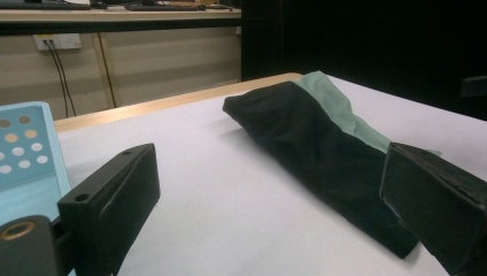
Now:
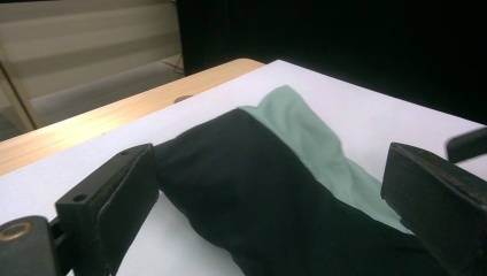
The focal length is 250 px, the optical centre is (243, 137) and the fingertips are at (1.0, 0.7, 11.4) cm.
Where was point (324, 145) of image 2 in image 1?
[338, 103]
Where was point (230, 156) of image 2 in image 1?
[278, 100]
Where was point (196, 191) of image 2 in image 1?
[257, 115]
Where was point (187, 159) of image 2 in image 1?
[253, 101]
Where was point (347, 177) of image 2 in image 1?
[352, 123]
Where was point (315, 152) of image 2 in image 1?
[331, 106]
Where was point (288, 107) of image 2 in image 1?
[317, 80]
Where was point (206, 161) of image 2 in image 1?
[264, 102]
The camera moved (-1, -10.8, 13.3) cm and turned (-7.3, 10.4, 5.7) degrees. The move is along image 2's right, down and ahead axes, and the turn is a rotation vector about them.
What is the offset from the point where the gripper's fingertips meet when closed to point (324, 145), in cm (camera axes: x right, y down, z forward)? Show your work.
Match in image 1: (338, 103)
Lens distortion: small
Corrected for the turn = (338, 103) rotated by (7.3, -10.4, -5.7) degrees = (286, 65)
Parallax in y = 65 − 145 = -80 px
Pixels from centre = 65 − 137 = -72 px
Depth = (focal length × move down − pixels from centre × move ahead) ÷ parallax = (250 × (-10.8) − (-72) × 13.3) ÷ (-80) = (-2700 − (-957.6)) ÷ (-80) = -1742.4 ÷ (-80) = 21.8 cm
Right of the camera = (x − centre x) × depth ÷ focal length = (324 − 243) × 21.8 ÷ 250 = 7.1 cm
Down from the camera = (y − centre y) × depth ÷ focal length = (145 − 137) × 21.8 ÷ 250 = 0.7 cm
Offset = (right, down, depth) − fingertips = (7.1, 0.7, 21.8) − (1.0, 0.7, 11.4) = (6.1, 0.0, 10.4) cm
Between the fingers? no
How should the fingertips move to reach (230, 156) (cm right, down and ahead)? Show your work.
Match in image 1: (278, 100)
Lens distortion: small
Corrected for the turn = (278, 100) rotated by (7.3, -10.4, -5.7) degrees = (227, 66)
Parallax in y = 66 − 156 = -90 px
Pixels from centre = 66 − 137 = -71 px
Depth = (focal length × move down − pixels from centre × move ahead) ÷ parallax = (250 × (-10.8) − (-71) × 13.3) ÷ (-90) = (-2700 − (-944.3)) ÷ (-90) = -1755.7 ÷ (-90) = 19.5 cm
Right of the camera = (x − centre x) × depth ÷ focal length = (230 − 243) × 19.5 ÷ 250 = -1.0 cm
Down from the camera = (y − centre y) × depth ÷ focal length = (156 − 137) × 19.5 ÷ 250 = 1.5 cm
Offset = (right, down, depth) − fingertips = (-1.0, 1.5, 19.5) − (1.0, 0.7, 11.4) = (-2.0, 0.8, 8.1) cm
Between the fingers? no
